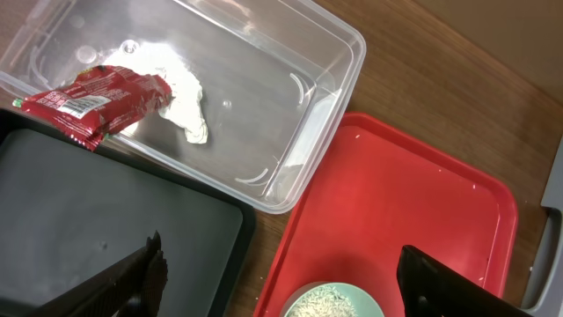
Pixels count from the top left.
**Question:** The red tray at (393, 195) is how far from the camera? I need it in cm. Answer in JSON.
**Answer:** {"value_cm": 36.2}

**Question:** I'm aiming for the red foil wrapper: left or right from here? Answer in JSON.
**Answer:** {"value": "left"}

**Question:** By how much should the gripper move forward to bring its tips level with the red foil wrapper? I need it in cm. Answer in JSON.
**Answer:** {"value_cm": 12.2}

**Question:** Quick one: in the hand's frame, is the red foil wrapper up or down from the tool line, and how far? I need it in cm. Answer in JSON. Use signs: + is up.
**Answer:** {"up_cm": 1.8}

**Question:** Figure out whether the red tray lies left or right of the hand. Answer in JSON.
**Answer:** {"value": "right"}

